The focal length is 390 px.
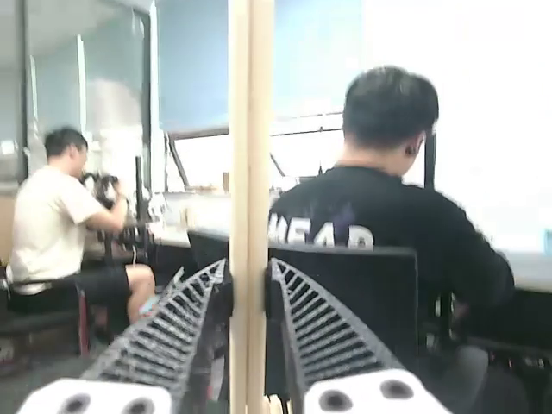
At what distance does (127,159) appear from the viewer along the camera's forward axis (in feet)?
9.172

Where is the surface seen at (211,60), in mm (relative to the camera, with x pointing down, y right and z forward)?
(-1041, -515, 2770)

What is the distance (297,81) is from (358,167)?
1.872 m

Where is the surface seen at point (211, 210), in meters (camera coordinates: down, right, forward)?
(0.016, -0.436, 2.334)

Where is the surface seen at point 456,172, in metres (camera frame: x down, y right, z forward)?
(-0.178, 0.889, 2.013)

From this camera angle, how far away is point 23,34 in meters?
2.274

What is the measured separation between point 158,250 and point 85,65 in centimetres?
141.9

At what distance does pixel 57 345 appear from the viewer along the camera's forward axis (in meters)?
1.776

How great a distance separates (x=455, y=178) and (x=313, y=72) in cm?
105.2

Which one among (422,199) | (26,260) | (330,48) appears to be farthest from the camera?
(330,48)

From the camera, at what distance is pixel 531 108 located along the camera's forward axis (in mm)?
1852

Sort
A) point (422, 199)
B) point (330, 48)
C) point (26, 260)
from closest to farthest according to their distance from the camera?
point (422, 199) → point (26, 260) → point (330, 48)

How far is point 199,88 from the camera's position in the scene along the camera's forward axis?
281.9 cm

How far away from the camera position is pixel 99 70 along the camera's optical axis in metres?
2.655

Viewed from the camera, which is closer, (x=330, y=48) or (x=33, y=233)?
(x=33, y=233)

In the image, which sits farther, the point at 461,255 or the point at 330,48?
the point at 330,48

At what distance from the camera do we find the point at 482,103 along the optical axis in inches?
76.32

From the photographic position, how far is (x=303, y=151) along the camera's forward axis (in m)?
2.290

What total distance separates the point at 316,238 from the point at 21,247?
4.756ft

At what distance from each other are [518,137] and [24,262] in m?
2.264

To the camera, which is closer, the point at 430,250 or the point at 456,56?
the point at 430,250

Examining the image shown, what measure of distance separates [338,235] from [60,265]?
57.01 inches

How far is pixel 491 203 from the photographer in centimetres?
194.7
